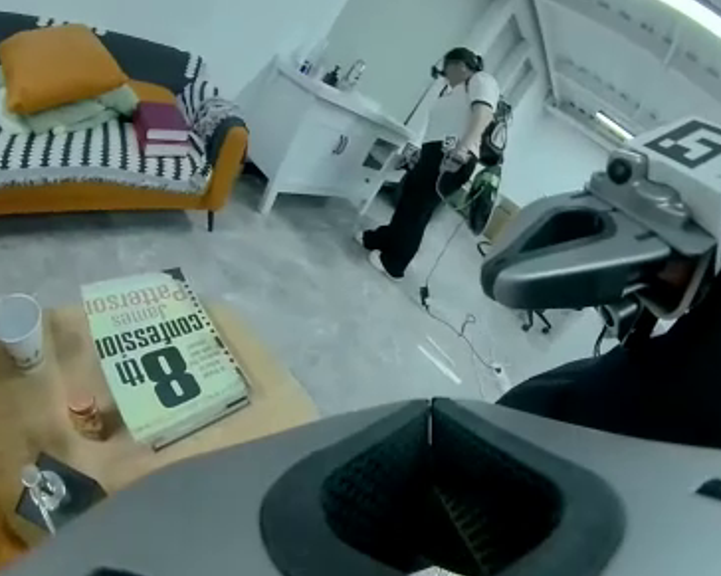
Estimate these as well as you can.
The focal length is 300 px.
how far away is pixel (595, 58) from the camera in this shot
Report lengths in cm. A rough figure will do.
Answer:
The depth is 229 cm.
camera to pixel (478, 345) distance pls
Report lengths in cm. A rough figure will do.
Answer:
Looks like 180 cm.
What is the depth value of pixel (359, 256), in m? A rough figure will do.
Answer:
1.94 m from the camera.
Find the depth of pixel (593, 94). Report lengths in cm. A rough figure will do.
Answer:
Approximately 279 cm.
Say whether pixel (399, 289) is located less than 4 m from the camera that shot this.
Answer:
Yep
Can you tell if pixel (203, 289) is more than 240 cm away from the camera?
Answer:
Nope
